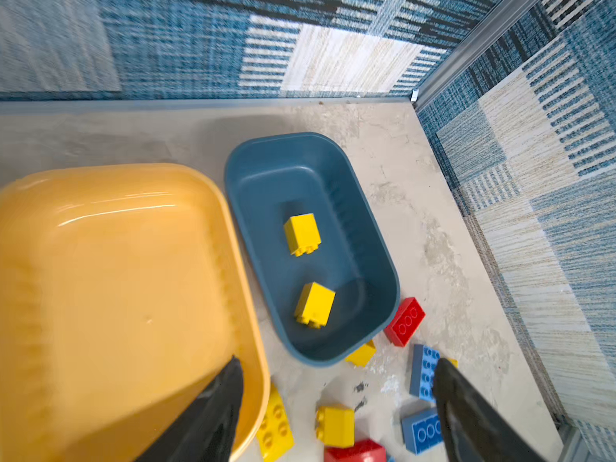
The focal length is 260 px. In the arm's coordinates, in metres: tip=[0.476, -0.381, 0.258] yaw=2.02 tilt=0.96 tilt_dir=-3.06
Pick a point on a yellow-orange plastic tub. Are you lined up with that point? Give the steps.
Yellow-orange plastic tub: at (117, 316)
Going straight down, the gripper lands at: (239, 352)
Error right in the image: about -0.111 m
Error up in the image: about 0.030 m
Image right, in the arm's axes = (cos(yaw), sin(yaw)) = (cos(2.02), sin(2.02)) = (-0.434, 0.901)
Image up, in the arm's axes = (-sin(yaw), cos(yaw)) = (-0.901, -0.434)
Move = error right * image right + error up * image up = -0.111 * (-0.434, 0.901) + 0.030 * (-0.901, -0.434) = (0.021, -0.113) m
New position = tip + move = (0.476, -0.381) + (0.021, -0.113) = (0.497, -0.494) m
Length of the move = sqrt(0.021^2 + (-0.113)^2) = 0.115 m
Lined up (within 0.02 m)? 0.115 >= 0.02, so no
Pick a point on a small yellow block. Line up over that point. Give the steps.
Small yellow block: at (335, 420)
Going straight down, the gripper lands at: (239, 352)
Error right in the image: about 0.112 m
Error up in the image: about -0.066 m
Image right, in the arm's axes = (cos(yaw), sin(yaw)) = (cos(2.02), sin(2.02)) = (-0.434, 0.901)
Image up, in the arm's axes = (-sin(yaw), cos(yaw)) = (-0.901, -0.434)
Move = error right * image right + error up * image up = 0.112 * (-0.434, 0.901) + (-0.066) * (-0.901, -0.434) = (0.011, 0.130) m
New position = tip + move = (0.476, -0.381) + (0.011, 0.130) = (0.487, -0.251) m
Length of the move = sqrt(0.011^2 + 0.130^2) = 0.130 m
Lined up already (within 0.02 m)? 0.130 >= 0.02, so no
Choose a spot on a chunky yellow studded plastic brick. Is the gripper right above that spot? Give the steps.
Chunky yellow studded plastic brick: at (317, 297)
Going straight down, the gripper lands at: (239, 352)
Error right in the image: about 0.078 m
Error up in the image: about 0.054 m
Image right, in the arm's axes = (cos(yaw), sin(yaw)) = (cos(2.02), sin(2.02)) = (-0.434, 0.901)
Image up, in the arm's axes = (-sin(yaw), cos(yaw)) = (-0.901, -0.434)
Move = error right * image right + error up * image up = 0.078 * (-0.434, 0.901) + 0.054 * (-0.901, -0.434) = (-0.083, 0.047) m
New position = tip + move = (0.476, -0.381) + (-0.083, 0.047) = (0.393, -0.334) m
Length of the move = sqrt((-0.083)^2 + 0.047^2) = 0.095 m
Lined up (within 0.02 m)? 0.095 >= 0.02, so no
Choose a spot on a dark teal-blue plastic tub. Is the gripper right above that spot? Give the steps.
Dark teal-blue plastic tub: at (288, 175)
Going straight down, the gripper lands at: (239, 352)
Error right in the image: about 0.039 m
Error up in the image: about 0.213 m
Image right, in the arm's axes = (cos(yaw), sin(yaw)) = (cos(2.02), sin(2.02)) = (-0.434, 0.901)
Image up, in the arm's axes = (-sin(yaw), cos(yaw)) = (-0.901, -0.434)
Move = error right * image right + error up * image up = 0.039 * (-0.434, 0.901) + 0.213 * (-0.901, -0.434) = (-0.209, -0.057) m
New position = tip + move = (0.476, -0.381) + (-0.209, -0.057) = (0.267, -0.438) m
Length of the move = sqrt((-0.209)^2 + (-0.057)^2) = 0.217 m
Lined up (within 0.02 m)? 0.217 >= 0.02, so no
